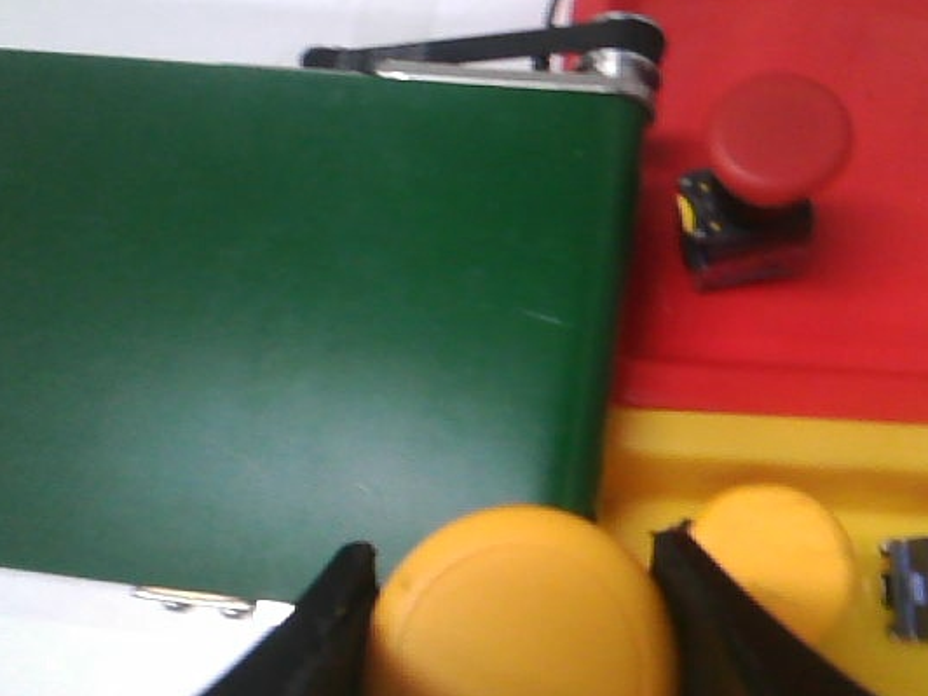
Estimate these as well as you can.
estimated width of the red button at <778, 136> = 4 cm
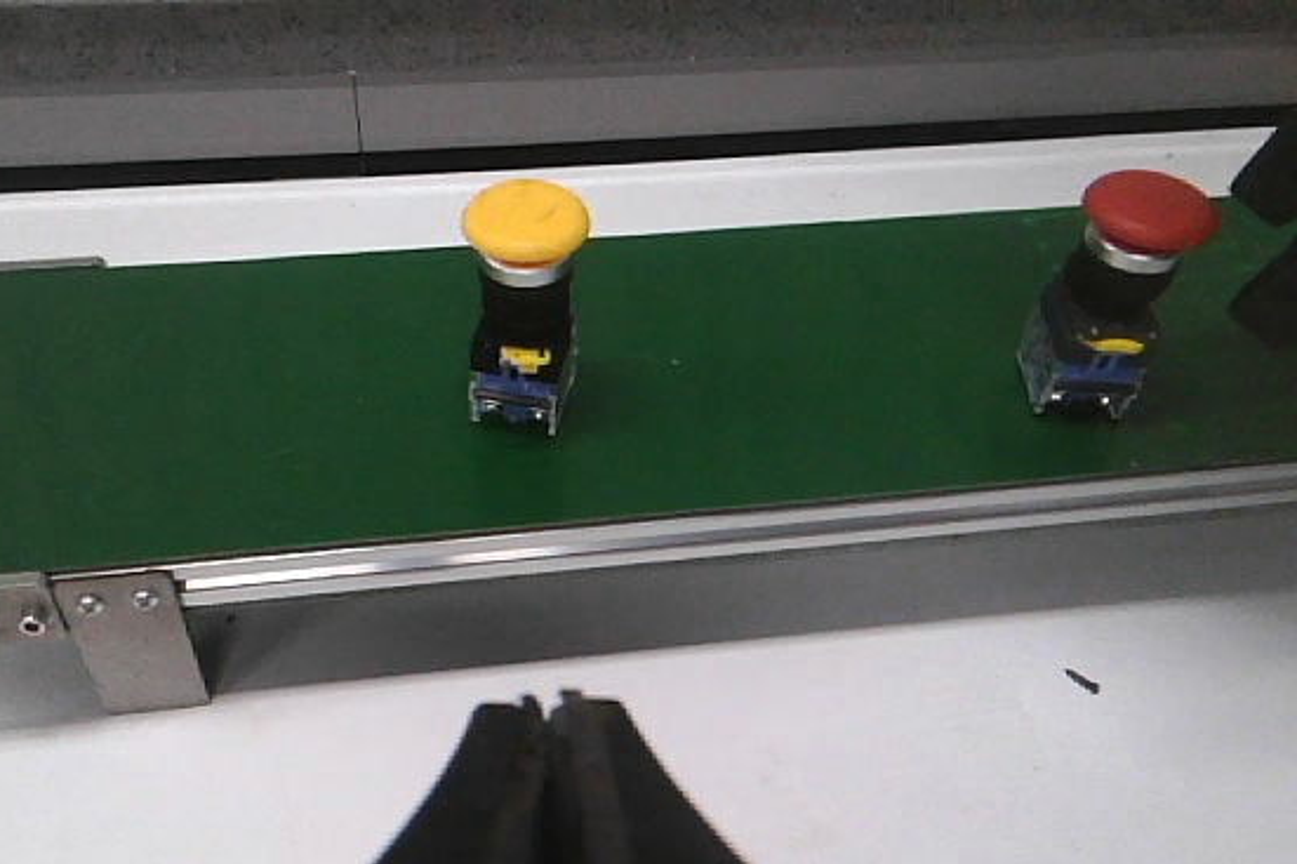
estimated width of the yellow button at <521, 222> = 4 cm
